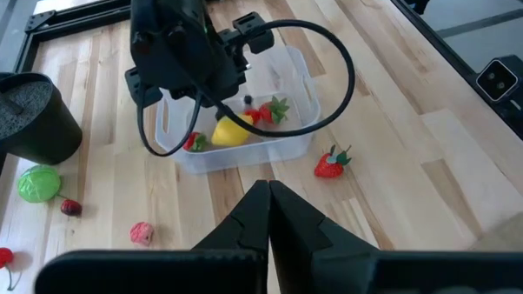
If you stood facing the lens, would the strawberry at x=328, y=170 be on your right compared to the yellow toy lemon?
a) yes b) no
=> b
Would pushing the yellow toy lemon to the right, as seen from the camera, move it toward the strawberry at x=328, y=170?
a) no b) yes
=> b
